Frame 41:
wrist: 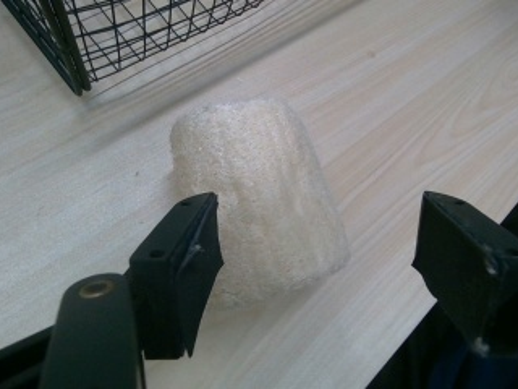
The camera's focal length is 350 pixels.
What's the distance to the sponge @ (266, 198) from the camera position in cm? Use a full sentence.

From the viewpoint of this photo, the sponge @ (266, 198) is 12.7 cm away.

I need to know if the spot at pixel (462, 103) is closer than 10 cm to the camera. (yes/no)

No.

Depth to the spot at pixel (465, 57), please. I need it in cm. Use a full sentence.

The depth of the spot at pixel (465, 57) is 26.5 cm.

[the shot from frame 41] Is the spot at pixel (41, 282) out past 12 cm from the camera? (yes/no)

Yes.

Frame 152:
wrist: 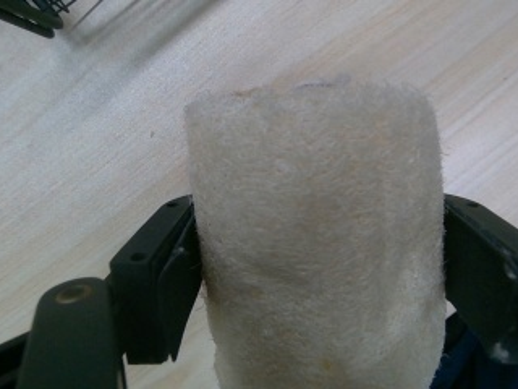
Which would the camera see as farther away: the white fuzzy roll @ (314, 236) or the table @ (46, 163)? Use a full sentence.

Out of the white fuzzy roll @ (314, 236) and the table @ (46, 163), the one further from the camera is the table.

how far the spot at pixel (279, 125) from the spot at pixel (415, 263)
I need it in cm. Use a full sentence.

The distance separating the spot at pixel (279, 125) and the spot at pixel (415, 263) is roughly 4.3 cm.

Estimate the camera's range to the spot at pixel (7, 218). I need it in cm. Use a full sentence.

The spot at pixel (7, 218) lies at roughly 14.1 cm from the camera.

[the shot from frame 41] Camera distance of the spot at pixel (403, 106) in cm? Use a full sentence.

Looking through the camera, the spot at pixel (403, 106) is about 23.5 cm away.

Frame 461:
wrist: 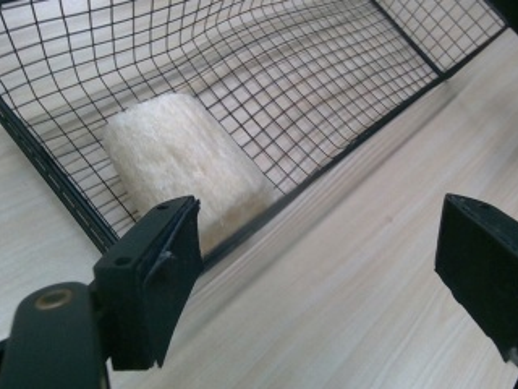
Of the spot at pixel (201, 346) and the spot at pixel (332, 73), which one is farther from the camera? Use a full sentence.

Comparing the spot at pixel (332, 73) with the spot at pixel (201, 346), the object at greater depth is the spot at pixel (332, 73).

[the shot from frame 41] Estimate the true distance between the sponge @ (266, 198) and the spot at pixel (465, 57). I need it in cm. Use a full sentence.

The direct distance between the sponge @ (266, 198) and the spot at pixel (465, 57) works out to 23.8 cm.

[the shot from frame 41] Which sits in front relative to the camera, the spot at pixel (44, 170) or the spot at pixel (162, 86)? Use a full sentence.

Of the spot at pixel (44, 170) and the spot at pixel (162, 86), nearest the camera position is the spot at pixel (44, 170).

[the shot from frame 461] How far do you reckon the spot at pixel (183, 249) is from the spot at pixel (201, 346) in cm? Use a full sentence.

The Euclidean distance from the spot at pixel (183, 249) to the spot at pixel (201, 346) measures 12.9 cm.

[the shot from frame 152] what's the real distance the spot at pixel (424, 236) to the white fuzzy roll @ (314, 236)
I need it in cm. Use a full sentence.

The distance of the spot at pixel (424, 236) from the white fuzzy roll @ (314, 236) is about 2.7 cm.

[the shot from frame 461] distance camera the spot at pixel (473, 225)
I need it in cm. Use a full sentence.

The spot at pixel (473, 225) is at a depth of 7.9 cm.

